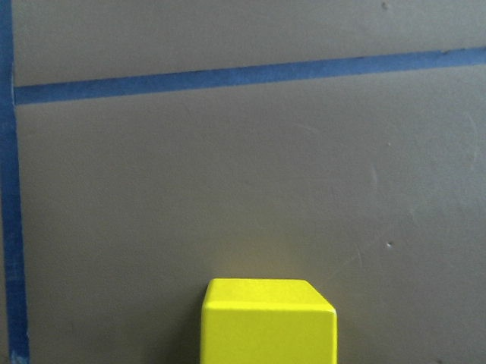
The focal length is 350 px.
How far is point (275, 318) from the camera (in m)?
0.13
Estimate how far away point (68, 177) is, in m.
0.18
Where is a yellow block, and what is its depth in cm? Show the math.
Position in the image: (269, 322)
Opposite edges: (201, 321), (337, 321)
Size in pixels = 337 - 201 = 136 px
Real size: about 5.0 cm
Distance from the camera = focal length * real size / size in pixels = 350 * 5.0 / 136 = 12.9 cm
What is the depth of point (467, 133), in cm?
19.0
